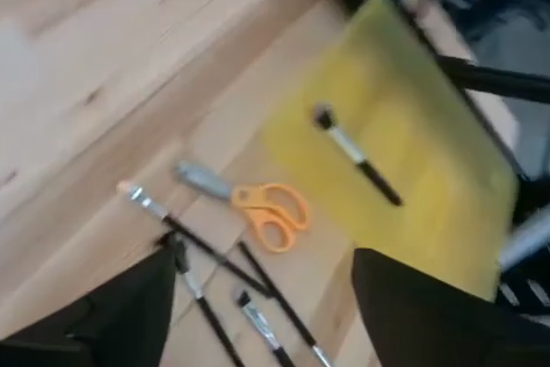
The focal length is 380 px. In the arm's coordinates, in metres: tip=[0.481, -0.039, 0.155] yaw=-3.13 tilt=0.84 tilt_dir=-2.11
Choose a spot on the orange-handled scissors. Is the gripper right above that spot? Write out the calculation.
Orange-handled scissors: at (252, 198)
Where the gripper would land: (125, 303)
Offset right in the picture ≈ 0.090 m
Offset up in the picture ≈ 0.085 m
Picture right, in the arm's axes = (cos(yaw), sin(yaw)) = (cos(-3.13), sin(-3.13)) = (-1.000, -0.012)
Picture up, in the arm's axes = (-sin(yaw), cos(yaw)) = (0.012, -1.000)
Move = offset right · picture right + offset up · picture up = 0.090 · (-1.000, -0.012) + 0.085 · (0.012, -1.000) = (-0.089, -0.086) m
Goal = tip + move = (0.481, -0.039) + (-0.089, -0.086) = (0.392, -0.125) m
Length of the move = √((-0.089)² + (-0.086)²) = 0.124 m
Lined up (within 0.02 m)? 0.124 ≥ 0.02, so no
